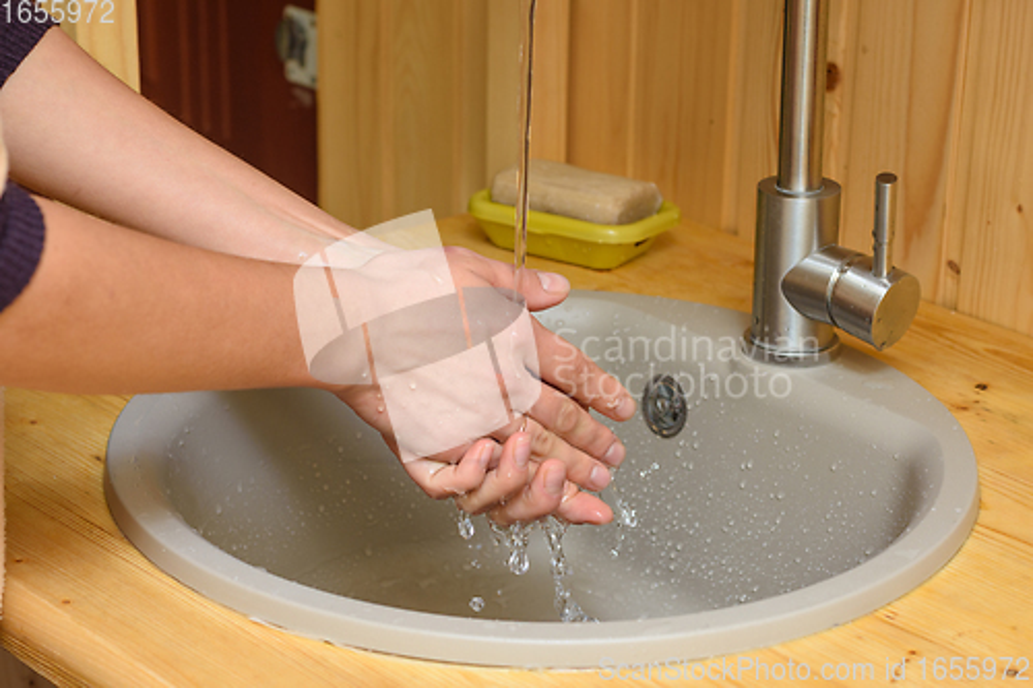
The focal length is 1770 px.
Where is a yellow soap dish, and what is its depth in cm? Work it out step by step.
Location: (573, 234)
Endpoints: (470, 213), (676, 224)
Span in pixels = sqrt((676 - 470)^2 + (224 - 213)^2) = 206 px
True span: about 12.1 cm
Distance from the camera = focal length * true span / span in pixels = 1770 * 12.1 / 206 = 104.0 cm
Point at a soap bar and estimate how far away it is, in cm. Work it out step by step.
Location: (579, 193)
Endpoints: (494, 182), (660, 205)
Span in pixels = sqrt((660 - 494)^2 + (205 - 182)^2) = 168 px
True span: about 9.7 cm
Distance from the camera = focal length * true span / span in pixels = 1770 * 9.7 / 168 = 102.2 cm
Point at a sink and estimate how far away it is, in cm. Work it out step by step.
Location: (645, 577)
Endpoints: (118, 521), (974, 490)
Span in pixels = sqrt((974 - 118)^2 + (521 - 490)^2) = 857 px
True span: about 43.8 cm
Distance from the camera = focal length * true span / span in pixels = 1770 * 43.8 / 857 = 90.5 cm
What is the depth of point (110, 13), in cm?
94.4
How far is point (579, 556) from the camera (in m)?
0.992
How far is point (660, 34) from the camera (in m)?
1.078
